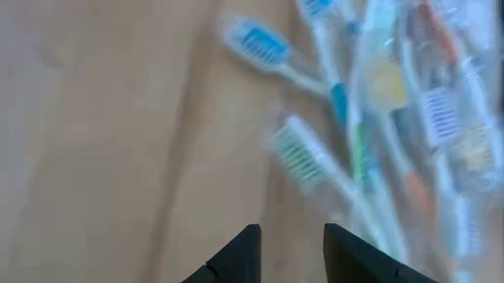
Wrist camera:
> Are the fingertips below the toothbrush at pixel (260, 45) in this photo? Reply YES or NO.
YES
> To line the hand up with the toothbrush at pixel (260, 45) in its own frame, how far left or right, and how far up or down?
left: 1.1 cm; up: 6.4 cm
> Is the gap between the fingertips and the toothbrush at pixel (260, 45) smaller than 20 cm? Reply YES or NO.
YES
